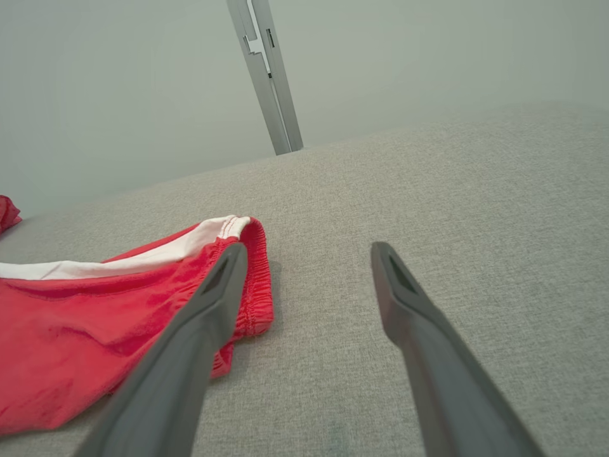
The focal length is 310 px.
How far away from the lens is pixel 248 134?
68.0 centimetres

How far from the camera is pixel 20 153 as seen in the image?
70.2 cm

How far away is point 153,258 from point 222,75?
0.494m

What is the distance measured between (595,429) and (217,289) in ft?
0.612

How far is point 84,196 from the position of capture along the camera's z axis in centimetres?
76.8

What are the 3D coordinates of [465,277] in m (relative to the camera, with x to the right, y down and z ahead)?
(0.108, 0.033, 0.213)

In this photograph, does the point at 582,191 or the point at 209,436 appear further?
the point at 582,191

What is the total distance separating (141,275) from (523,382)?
0.835 feet

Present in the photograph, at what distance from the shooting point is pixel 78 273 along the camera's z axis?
9.84 inches

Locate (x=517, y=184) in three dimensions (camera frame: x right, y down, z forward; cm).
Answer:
(18.7, -3.9, 27.6)

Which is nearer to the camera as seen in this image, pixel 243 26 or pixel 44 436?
pixel 44 436

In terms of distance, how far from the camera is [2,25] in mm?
552

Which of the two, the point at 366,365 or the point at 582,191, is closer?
the point at 366,365

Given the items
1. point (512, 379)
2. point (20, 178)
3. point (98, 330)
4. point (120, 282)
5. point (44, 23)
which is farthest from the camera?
point (20, 178)

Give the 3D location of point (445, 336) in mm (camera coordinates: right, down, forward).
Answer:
(32, 25, 72)

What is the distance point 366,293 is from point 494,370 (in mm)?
82

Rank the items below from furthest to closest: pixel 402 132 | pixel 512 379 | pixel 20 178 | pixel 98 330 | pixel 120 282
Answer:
pixel 20 178 → pixel 402 132 → pixel 120 282 → pixel 98 330 → pixel 512 379

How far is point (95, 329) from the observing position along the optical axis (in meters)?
0.207

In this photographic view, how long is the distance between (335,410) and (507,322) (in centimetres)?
11.4

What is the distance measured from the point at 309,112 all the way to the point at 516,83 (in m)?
0.417

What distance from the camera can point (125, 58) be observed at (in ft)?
1.941

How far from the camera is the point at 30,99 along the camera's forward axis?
0.634 meters

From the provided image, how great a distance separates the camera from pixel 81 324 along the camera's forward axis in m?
0.209
